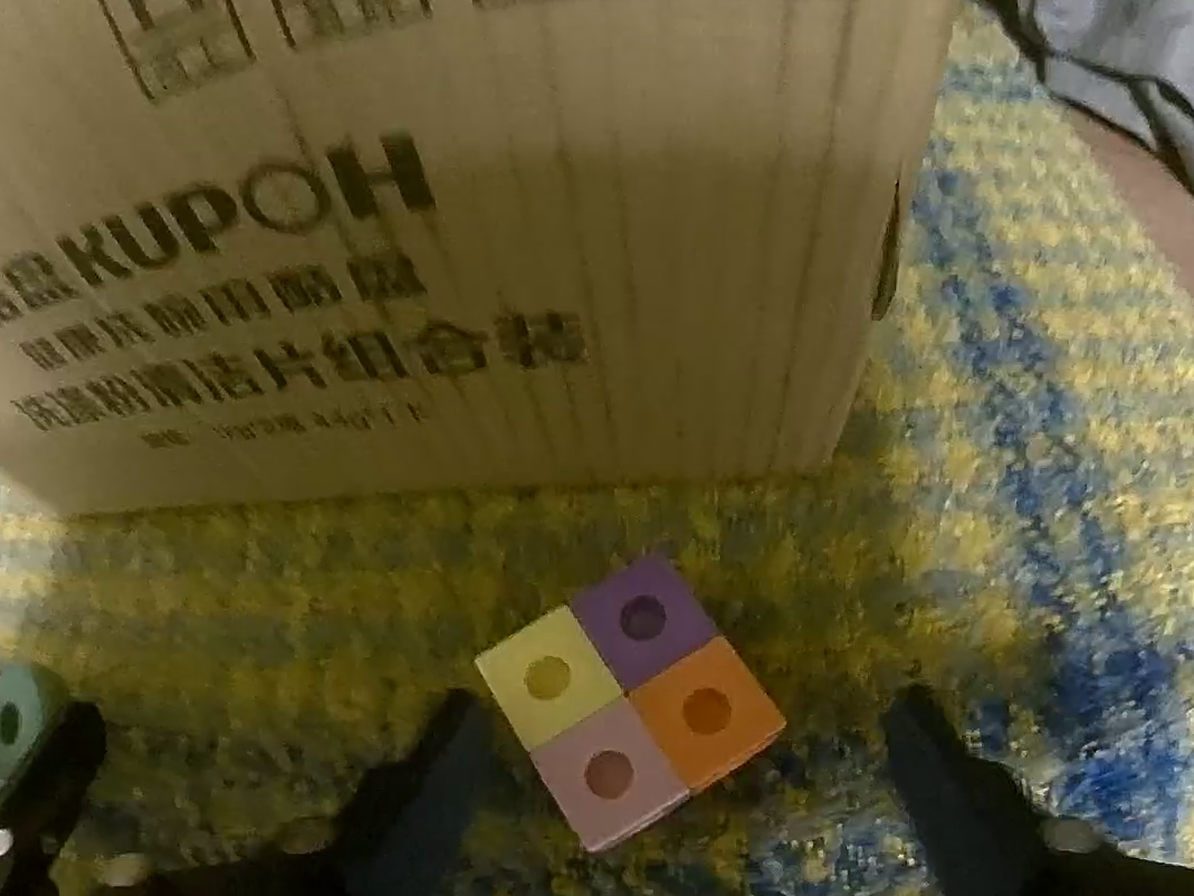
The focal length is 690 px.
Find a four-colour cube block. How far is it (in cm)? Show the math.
Location: (629, 699)
Endpoints: (572, 600), (690, 794)
Apparent size = sqrt((690 - 572)^2 + (794 - 600)^2) = 227 px
True size ≈ 3.9 cm
Depth = focal length * true size / apparent size = 690 * 3.9 / 227 = 11.9 cm
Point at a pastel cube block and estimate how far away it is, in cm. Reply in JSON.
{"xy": [604, 771], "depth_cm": 10.7}
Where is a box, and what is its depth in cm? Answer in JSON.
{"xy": [343, 120], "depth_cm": 6.2}
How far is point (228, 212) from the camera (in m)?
0.070
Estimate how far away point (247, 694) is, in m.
0.129
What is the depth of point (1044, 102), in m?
0.239
